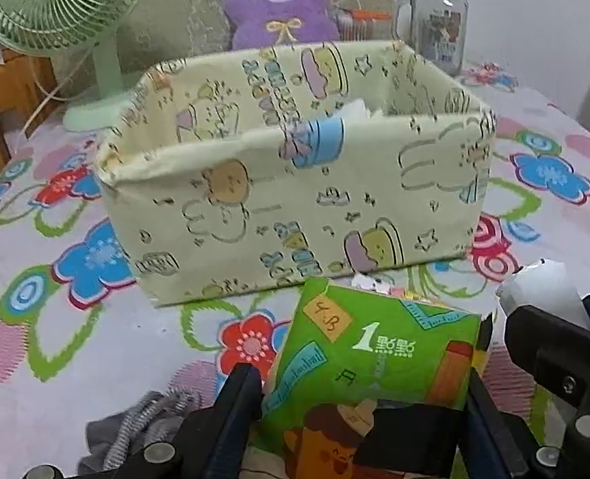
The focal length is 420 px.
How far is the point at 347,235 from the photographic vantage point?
22.0cm

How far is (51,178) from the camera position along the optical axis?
39.2cm

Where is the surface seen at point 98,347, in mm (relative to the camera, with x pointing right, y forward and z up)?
(-116, 221, -60)

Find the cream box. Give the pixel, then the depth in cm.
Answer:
(300,170), 19.1 cm

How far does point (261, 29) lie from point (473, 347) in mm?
493

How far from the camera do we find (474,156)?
0.650 ft

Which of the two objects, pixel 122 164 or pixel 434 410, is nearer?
pixel 434 410

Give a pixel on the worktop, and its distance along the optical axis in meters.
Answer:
(588, 231), 0.260 meters

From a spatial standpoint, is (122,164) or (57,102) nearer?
(122,164)

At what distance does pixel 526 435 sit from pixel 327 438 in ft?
0.155

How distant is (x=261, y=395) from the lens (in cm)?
11.1

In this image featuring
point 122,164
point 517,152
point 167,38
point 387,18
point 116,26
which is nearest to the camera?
point 122,164

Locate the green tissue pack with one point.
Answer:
(369,402)

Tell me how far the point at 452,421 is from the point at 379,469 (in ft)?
0.072

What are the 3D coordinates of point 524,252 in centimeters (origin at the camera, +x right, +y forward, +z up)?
(15.1, 24.9, -0.7)

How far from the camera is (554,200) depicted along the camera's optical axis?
0.293 metres

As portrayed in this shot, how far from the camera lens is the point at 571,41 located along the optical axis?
0.631 m

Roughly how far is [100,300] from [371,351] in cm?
20.4

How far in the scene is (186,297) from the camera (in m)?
0.233

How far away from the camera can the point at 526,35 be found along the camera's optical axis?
627mm
